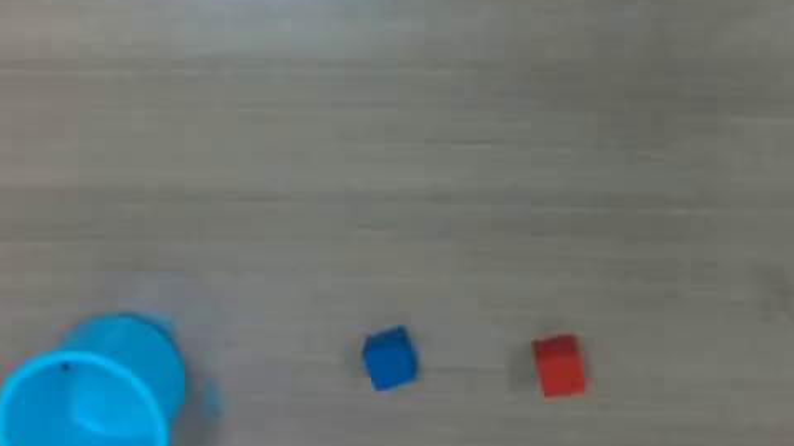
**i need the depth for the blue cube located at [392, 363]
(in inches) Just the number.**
23.6

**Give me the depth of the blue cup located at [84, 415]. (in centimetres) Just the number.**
64.5

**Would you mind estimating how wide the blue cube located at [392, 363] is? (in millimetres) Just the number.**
30

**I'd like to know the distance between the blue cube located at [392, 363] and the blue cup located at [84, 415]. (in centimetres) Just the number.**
20.2

